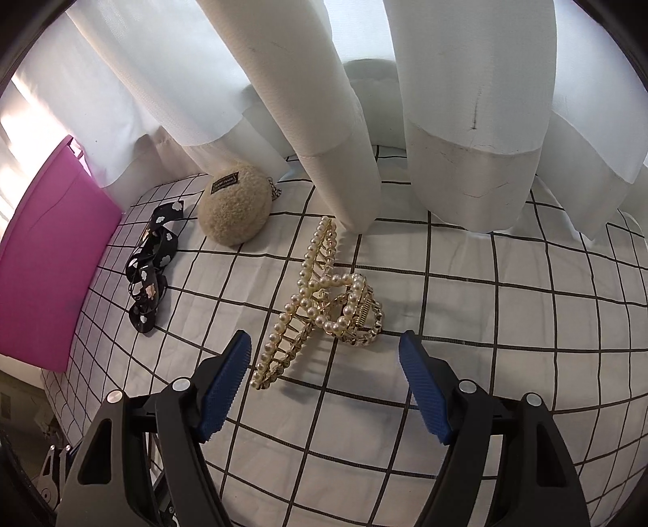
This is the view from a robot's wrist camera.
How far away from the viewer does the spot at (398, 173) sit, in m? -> 0.184 meters.
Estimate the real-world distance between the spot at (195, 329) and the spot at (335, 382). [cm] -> 11.2 centimeters.
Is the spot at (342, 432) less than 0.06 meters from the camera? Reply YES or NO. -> NO.
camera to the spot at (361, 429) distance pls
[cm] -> 11.3 centimeters.
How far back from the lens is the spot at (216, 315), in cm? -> 16.7 centimeters.
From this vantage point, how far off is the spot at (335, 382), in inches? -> 5.1 inches.
